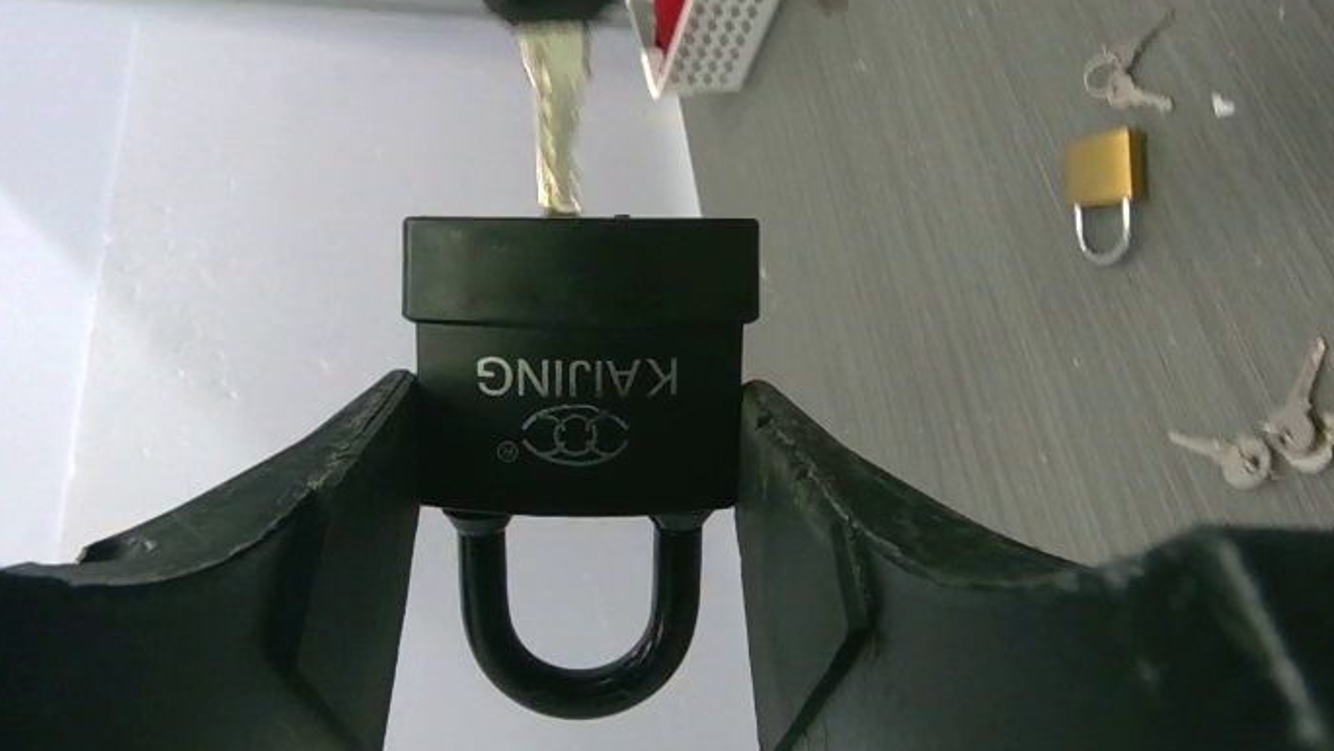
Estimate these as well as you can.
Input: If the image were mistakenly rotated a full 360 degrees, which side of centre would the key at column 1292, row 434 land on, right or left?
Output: Right.
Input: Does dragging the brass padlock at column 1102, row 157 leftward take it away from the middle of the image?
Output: No.
